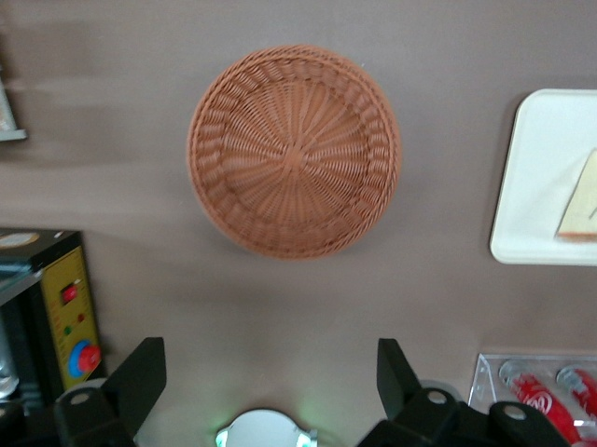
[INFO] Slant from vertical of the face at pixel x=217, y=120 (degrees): 35
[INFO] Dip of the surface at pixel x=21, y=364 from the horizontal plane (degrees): 10
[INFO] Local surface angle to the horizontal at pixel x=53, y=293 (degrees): 89
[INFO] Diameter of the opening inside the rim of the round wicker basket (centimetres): 27.4
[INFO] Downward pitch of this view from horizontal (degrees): 72
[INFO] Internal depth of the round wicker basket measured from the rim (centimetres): 4.9
